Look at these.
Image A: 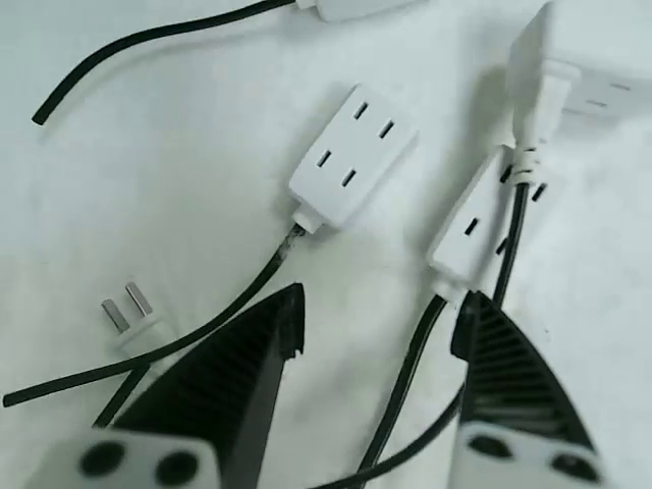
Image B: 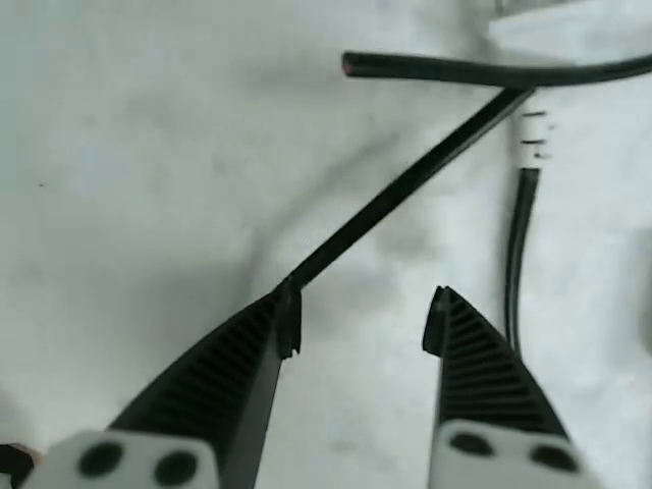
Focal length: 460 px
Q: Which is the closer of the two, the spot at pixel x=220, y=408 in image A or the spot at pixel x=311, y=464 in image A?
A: the spot at pixel x=220, y=408 in image A
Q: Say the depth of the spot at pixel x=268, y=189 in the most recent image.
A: Roughly 13.3 centimeters.
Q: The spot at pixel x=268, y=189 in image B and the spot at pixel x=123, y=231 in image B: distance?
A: roughly 4.6 centimeters
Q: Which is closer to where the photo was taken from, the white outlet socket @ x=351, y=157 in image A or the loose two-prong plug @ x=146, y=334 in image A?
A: The white outlet socket sits closer.
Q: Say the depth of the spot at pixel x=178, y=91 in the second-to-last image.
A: 21.1 centimeters.
